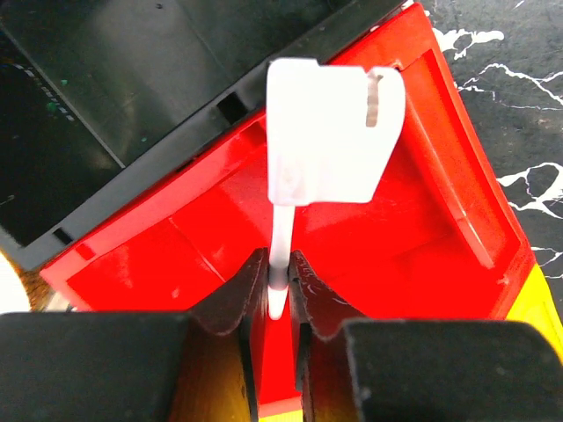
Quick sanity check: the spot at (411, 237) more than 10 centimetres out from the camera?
yes

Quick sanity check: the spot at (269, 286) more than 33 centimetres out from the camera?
no

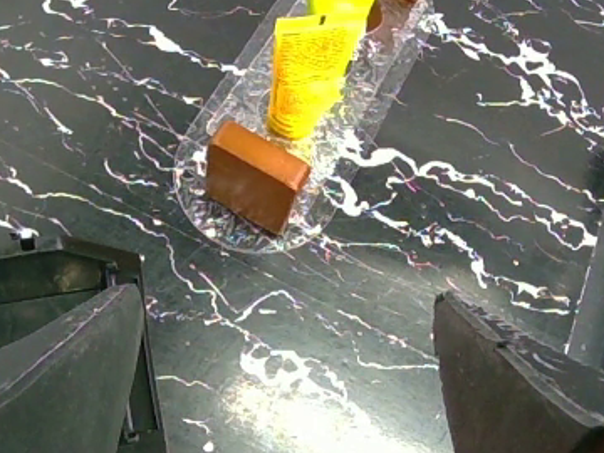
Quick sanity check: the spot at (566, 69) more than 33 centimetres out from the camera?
yes

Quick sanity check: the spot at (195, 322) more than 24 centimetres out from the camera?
yes

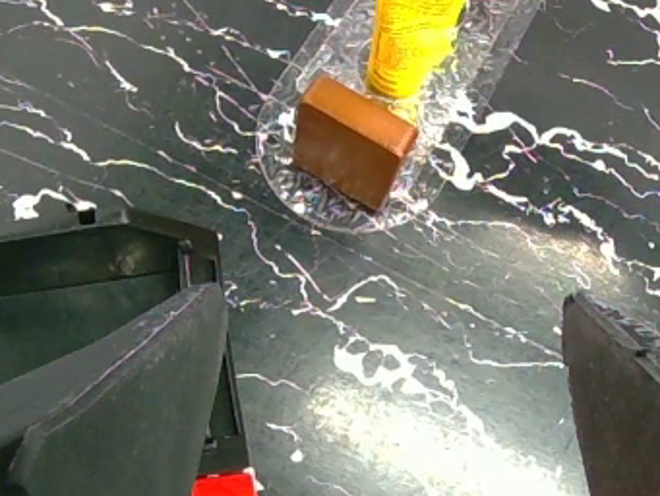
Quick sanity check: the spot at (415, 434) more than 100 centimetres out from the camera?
no

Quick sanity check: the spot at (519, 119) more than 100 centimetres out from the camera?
no

